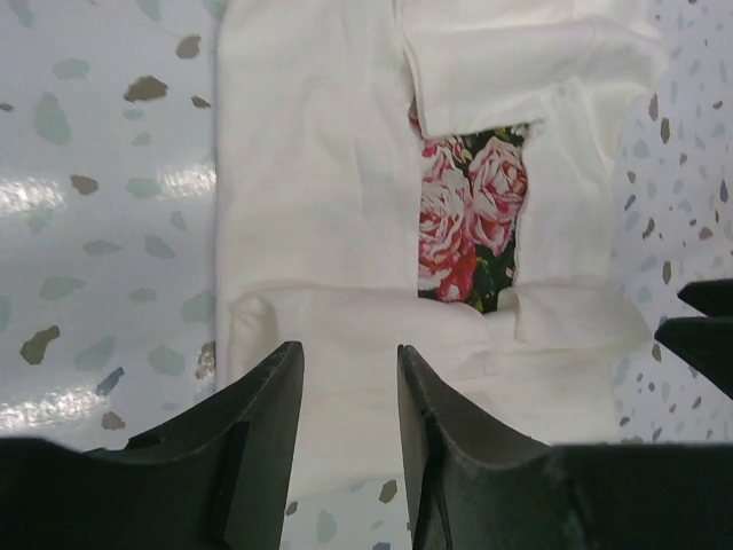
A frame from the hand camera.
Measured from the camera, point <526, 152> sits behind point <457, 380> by 1.6 in.
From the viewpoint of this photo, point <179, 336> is 8.8 in away.
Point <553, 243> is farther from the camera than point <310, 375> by 3.0 in.
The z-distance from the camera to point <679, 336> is 8.4 in.
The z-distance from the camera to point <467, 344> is 10.2 in.
